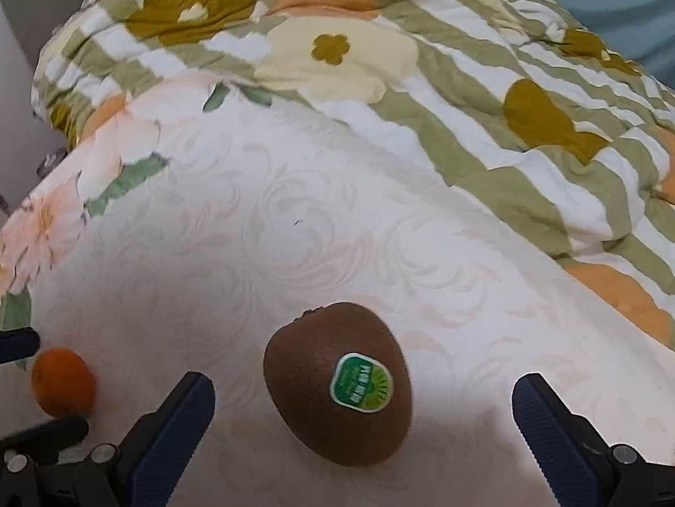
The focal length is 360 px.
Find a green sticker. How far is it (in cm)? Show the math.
Location: (340, 383)
Opposite edges: (353, 410), (372, 358)
Span in pixels = √((372 − 353)² + (410 − 358)²) = 55 px
Physical span ≈ 1.8 cm
Distance from the camera = focal length × physical span / span in pixels = 360 × 1.8 / 55 = 11.8 cm
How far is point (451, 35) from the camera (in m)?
0.55
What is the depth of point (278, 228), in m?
0.18
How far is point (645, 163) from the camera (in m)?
0.40
